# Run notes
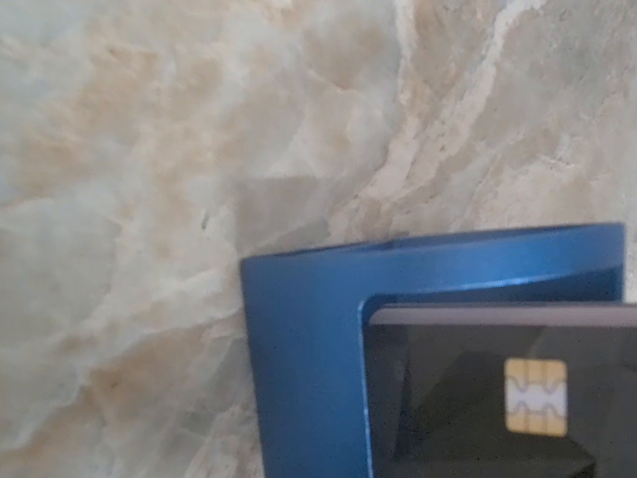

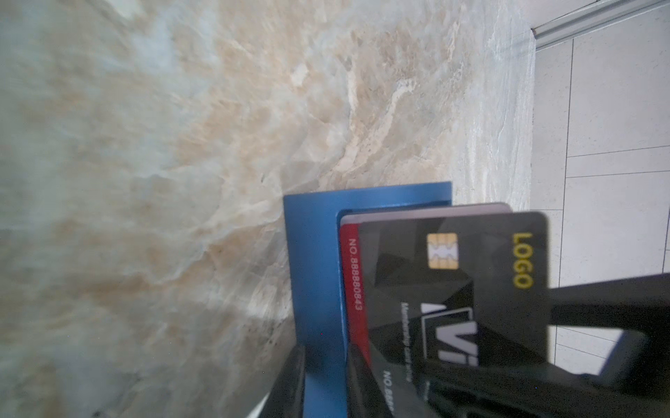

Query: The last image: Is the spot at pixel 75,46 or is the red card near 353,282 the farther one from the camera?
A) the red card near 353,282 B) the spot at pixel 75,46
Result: A)
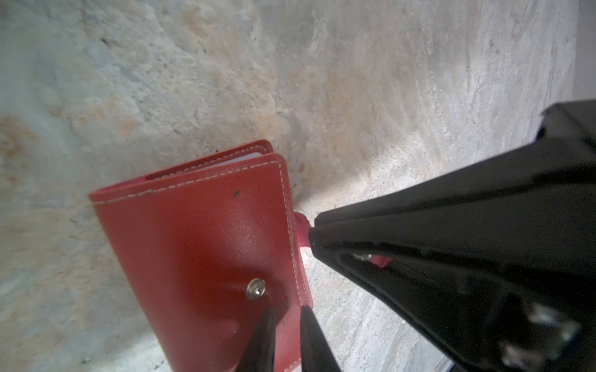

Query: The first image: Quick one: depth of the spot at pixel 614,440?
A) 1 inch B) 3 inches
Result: B)
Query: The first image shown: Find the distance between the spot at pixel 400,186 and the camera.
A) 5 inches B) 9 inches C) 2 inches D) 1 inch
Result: A)
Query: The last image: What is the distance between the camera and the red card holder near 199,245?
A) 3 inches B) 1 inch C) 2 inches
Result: A)
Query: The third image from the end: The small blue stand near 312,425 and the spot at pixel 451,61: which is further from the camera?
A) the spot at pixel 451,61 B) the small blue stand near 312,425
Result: A)
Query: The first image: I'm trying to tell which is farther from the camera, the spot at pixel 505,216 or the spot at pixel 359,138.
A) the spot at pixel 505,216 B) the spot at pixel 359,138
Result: A)
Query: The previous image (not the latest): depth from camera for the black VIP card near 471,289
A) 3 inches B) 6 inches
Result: A)
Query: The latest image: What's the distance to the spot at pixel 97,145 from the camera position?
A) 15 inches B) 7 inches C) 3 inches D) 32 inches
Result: C)
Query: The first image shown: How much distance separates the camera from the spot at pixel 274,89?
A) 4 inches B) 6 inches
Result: A)
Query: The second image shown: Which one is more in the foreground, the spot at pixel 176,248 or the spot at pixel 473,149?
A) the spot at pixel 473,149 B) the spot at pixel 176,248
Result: B)
